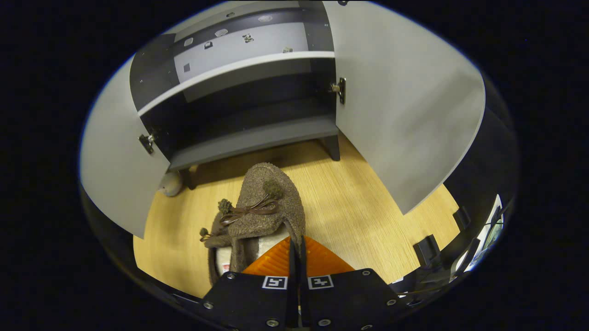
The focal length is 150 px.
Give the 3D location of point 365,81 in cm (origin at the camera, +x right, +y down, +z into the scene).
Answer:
(10.8, -15.2, 16.7)

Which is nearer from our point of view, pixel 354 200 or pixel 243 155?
pixel 354 200

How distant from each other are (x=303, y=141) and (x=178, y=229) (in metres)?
0.49

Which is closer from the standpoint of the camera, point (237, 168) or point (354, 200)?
point (354, 200)

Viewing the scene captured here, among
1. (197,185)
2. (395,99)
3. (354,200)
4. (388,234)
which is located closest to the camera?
(395,99)

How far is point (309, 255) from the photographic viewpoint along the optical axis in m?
0.10

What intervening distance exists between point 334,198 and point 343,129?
0.17 meters

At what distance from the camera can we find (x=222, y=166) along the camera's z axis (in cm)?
42.8

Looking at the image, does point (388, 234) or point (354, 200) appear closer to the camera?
point (388, 234)

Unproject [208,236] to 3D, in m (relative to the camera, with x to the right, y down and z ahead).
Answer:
(-0.161, 0.141, 0.211)

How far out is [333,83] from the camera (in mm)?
271

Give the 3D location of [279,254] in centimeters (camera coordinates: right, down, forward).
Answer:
(-1.3, 8.0, 10.2)

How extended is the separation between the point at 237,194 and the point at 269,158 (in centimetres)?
15.2

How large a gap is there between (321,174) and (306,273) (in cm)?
30.6

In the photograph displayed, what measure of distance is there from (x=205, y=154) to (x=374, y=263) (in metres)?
0.44

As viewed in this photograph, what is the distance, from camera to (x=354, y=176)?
34.9 centimetres

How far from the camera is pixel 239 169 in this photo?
408 mm

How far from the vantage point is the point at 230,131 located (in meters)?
0.36

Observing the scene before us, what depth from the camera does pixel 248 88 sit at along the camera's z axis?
0.44 m

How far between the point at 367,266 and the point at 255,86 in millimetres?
664

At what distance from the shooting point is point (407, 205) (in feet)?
0.50

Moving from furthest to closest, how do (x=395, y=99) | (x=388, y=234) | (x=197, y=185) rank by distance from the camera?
(x=197, y=185)
(x=388, y=234)
(x=395, y=99)

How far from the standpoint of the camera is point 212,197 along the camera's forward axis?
1.116 feet
